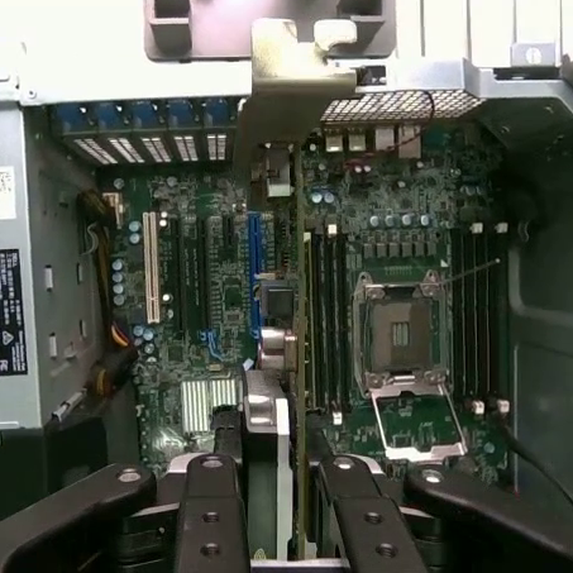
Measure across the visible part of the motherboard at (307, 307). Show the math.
Physical size ≈ 31.8 cm
Opposite edges: (114, 311), (505, 303)
Size in pixels = √((505 − 114)² + (311 − 303)²) = 391 px
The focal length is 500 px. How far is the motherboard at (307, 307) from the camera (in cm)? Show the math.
Depth = focal length × physical size ÷ size in pixels = 500 × 31.8 ÷ 391 = 40.7 cm
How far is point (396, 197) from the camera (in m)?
0.401
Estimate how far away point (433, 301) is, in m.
0.404
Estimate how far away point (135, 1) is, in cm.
41.0
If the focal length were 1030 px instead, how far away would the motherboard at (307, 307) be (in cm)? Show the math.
Depth = focal length × physical size ÷ size in pixels = 1030 × 31.8 ÷ 391 = 83.8 cm
